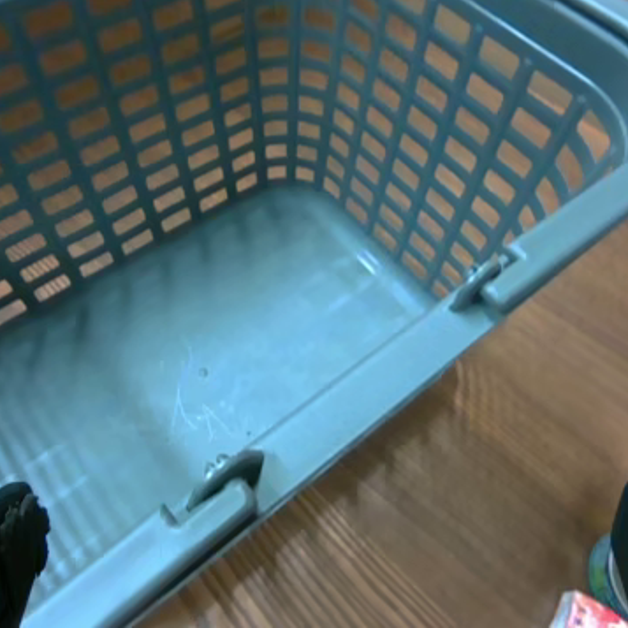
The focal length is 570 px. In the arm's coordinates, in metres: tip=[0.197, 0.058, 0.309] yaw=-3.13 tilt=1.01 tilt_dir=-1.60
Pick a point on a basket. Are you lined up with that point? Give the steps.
Basket: at (162, 217)
Where the gripper would land if lowered vertically: (291, 621)
Gap right in the picture ≈ -0.116 m
Gap up in the picture ≈ 0.278 m
Picture right, in the arm's axes = (cos(yaw), sin(yaw)) = (cos(-3.13), sin(-3.13)) = (-1.000, -0.012)
Picture up, in the arm's axes = (-sin(yaw), cos(yaw)) = (0.012, -1.000)
Move = gap right × picture right + gap up × picture up = -0.116 × (-1.000, -0.012) + 0.278 × (0.012, -1.000) = (0.119, -0.277) m
Goal = tip + move = (0.197, 0.058) + (0.119, -0.277) = (0.316, -0.219) m
Distance to move = √(0.119² + (-0.277)²) = 0.301 m
Lined up (within 0.02 m)? 0.301 ≥ 0.02, so no
